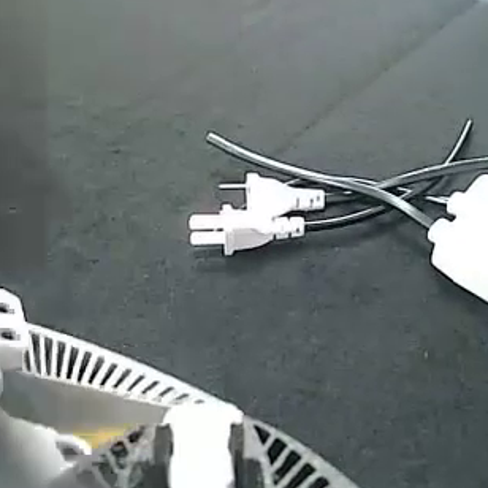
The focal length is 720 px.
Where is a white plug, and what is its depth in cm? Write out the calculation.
Position in the image: (238, 230)
Edges: (188, 223), (282, 239)
Size in the image = √((282 - 188)² + (239 - 223)²) = 95 px
Physical size ≈ 4.2 cm
Distance from the camera = focal length × physical size / size in the image = 720 × 4.2 / 95 = 31.8 cm
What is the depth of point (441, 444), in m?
0.25
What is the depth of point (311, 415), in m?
0.26
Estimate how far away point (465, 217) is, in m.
0.29
